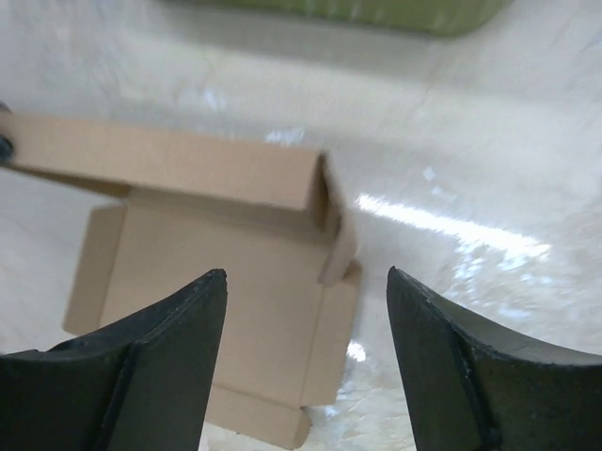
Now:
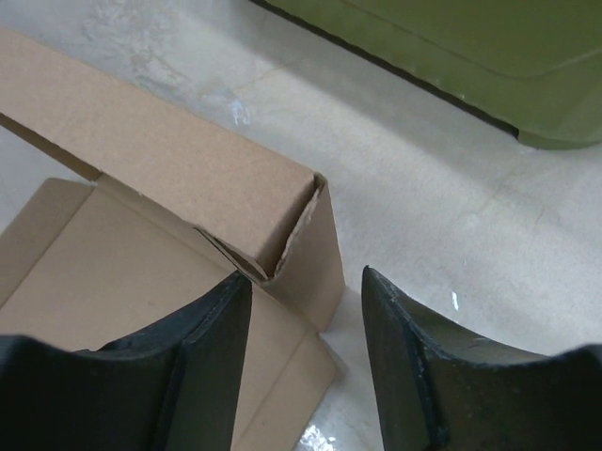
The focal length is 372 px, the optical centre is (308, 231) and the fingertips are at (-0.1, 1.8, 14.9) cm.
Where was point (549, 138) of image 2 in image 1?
[450, 33]
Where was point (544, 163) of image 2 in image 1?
[455, 50]
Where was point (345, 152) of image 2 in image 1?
[309, 101]
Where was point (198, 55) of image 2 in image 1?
[157, 65]
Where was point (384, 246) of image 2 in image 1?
[366, 156]
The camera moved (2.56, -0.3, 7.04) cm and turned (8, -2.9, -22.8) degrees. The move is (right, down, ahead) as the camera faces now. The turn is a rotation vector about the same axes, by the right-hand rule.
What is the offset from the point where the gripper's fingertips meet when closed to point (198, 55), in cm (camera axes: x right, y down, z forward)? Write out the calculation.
In image 1: (157, 65)
Lens distortion: small
With the camera's turn undone = (157, 65) rotated by (-8, 2.9, 22.8) degrees = (246, 87)
Disparity in x = 246 - 198 = 48 px
Pixels from centre = 246 - 308 = -62 px
Depth = (focal length * move right - pixels from centre * move ahead) / disparity = (372 * 2.56 - (-62) * 7.04) / 48 = (952.32 - (-436.48)) / 48 = 1388.8 / 48 = 28.9 cm
Right of the camera ~ -8.7 cm
Down from the camera ~ -13.9 cm
From the fingertips = (right, down, depth) - fingertips = (-8.7, -13.9, 28.9) - (-0.1, 1.8, 14.9) = (-8.6, -15.7, 14.0) cm
Between the fingers? no
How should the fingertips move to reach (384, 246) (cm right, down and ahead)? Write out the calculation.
In image 1: (366, 156)
Lens distortion: small
With the camera's turn undone = (366, 156) rotated by (-8, 2.9, 22.8) degrees = (398, 239)
Disparity in x = 398 - 384 = 14 px
Pixels from centre = 398 - 308 = 90 px
Depth = (focal length * move right - pixels from centre * move ahead) / disparity = (372 * 2.56 - 90 * 7.04) / 14 = (952.32 - 633.6) / 14 = 318.72 / 14 = 22.8 cm
Right of the camera = (x - centre x) * depth / focal length = (384 - 308) * 22.8 / 372 = 4.7 cm
Down from the camera = (y - centre y) * depth / focal length = (246 - 231) * 22.8 / 372 = 0.9 cm
From the fingertips = (right, down, depth) - fingertips = (4.7, 0.9, 22.8) - (-0.1, 1.8, 14.9) = (4.8, -0.9, 7.9) cm
Between the fingers? no
